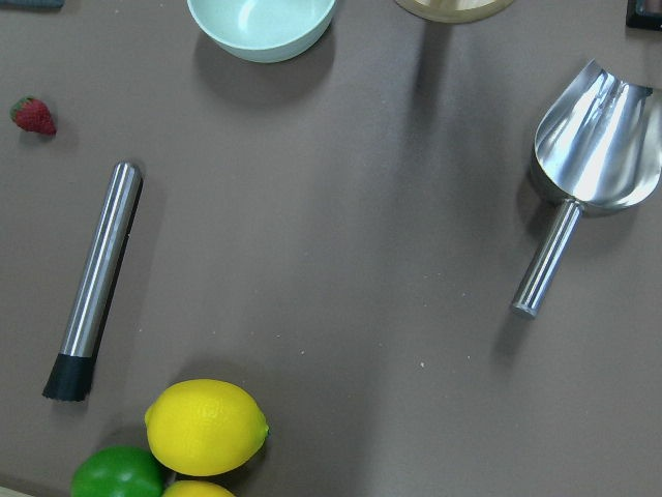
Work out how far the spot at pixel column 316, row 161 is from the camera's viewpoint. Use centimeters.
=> Approximately 42.6 cm
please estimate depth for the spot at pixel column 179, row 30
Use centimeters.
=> Approximately 46.7 cm
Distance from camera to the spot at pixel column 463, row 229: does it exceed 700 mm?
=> No
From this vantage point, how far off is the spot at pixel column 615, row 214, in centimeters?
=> Approximately 39.2 cm
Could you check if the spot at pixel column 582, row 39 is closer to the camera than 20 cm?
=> No
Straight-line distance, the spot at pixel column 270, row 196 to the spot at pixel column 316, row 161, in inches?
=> Approximately 2.0 in
